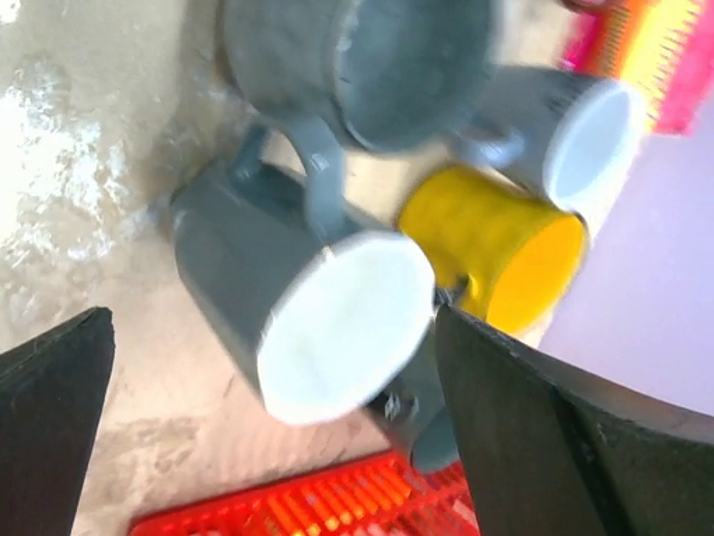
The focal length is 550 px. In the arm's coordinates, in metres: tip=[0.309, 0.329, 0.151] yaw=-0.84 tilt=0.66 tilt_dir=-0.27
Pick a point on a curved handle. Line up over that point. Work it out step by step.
Curved handle: pixel (312, 139)
Spot straight below the gripper: (111, 162)
Error right in the image ≈ 0.039 m
Error up in the image ≈ 0.031 m
Image right, in the arm's axes = (cos(yaw), sin(yaw)) = (cos(-0.84), sin(-0.84)) = (0.667, -0.745)
Image up, in the arm's axes = (-sin(yaw), cos(yaw)) = (0.745, 0.667)
Move = error right × image right + error up × image up = 0.039 × (0.667, -0.745) + 0.031 × (0.745, 0.667) = (0.049, -0.008) m
Target = tip + move = (0.309, 0.329) + (0.049, -0.008) = (0.358, 0.321) m
Distance to move = √(0.049² + (-0.008)²) = 0.050 m
Lined up before the move (within 0.02 m)? 0.050 ≥ 0.02, so no
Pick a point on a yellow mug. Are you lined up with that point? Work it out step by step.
Yellow mug: pixel (483, 233)
Spot straight below the gripper: (111, 162)
Error right in the image ≈ 0.182 m
Error up in the image ≈ -0.060 m
Image right, in the arm's axes = (cos(yaw), sin(yaw)) = (cos(-0.84), sin(-0.84)) = (0.667, -0.745)
Image up, in the arm's axes = (-sin(yaw), cos(yaw)) = (0.745, 0.667)
Move = error right × image right + error up × image up = 0.182 × (0.667, -0.745) + (-0.060) × (0.745, 0.667) = (0.077, -0.176) m
Target = tip + move = (0.309, 0.329) + (0.077, -0.176) = (0.386, 0.153) m
Distance to move = √(0.077² + (-0.176)²) = 0.192 m
Lined up (within 0.02 m)? 0.192 ≥ 0.02, so no
